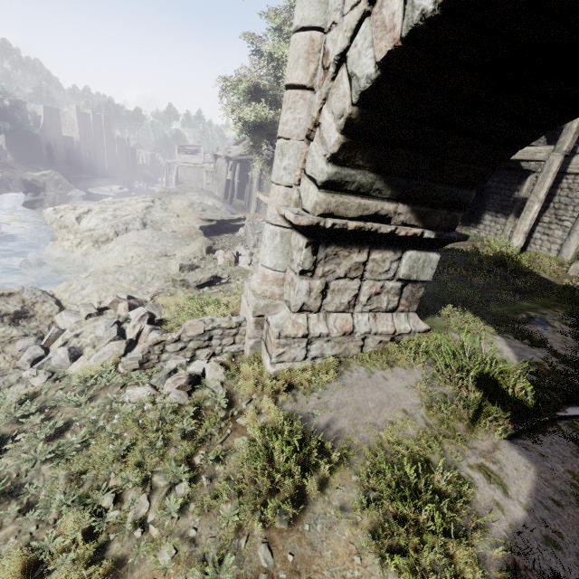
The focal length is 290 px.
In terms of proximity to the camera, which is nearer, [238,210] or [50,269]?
[50,269]

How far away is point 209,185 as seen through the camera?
181 feet

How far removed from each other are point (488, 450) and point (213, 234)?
15.1 m

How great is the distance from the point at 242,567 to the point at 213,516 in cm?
54

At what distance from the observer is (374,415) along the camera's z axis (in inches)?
153

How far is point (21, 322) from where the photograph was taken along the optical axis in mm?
7023

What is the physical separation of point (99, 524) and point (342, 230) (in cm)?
429

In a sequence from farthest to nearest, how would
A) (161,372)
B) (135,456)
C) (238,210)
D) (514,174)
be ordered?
(238,210), (514,174), (161,372), (135,456)

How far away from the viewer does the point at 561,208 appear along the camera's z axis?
1081 cm

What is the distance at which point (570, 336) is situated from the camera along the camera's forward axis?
5.24 metres

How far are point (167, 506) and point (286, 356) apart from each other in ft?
7.80

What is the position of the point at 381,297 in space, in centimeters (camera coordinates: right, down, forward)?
(160, 13, 503)

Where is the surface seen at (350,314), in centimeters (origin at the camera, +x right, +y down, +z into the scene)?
(105, 43, 497)

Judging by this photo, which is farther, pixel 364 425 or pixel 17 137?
pixel 17 137

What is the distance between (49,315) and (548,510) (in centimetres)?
1001

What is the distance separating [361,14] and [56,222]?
16.1 metres

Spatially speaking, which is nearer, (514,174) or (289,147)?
(289,147)

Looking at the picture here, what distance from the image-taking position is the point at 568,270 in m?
9.03

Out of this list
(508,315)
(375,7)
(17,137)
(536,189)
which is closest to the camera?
(375,7)

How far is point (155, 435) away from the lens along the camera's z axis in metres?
3.62

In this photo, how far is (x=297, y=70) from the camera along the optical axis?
3.86m

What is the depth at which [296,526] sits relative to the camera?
2779mm

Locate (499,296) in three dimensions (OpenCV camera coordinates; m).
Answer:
(5.70, 0.18, 7.85)
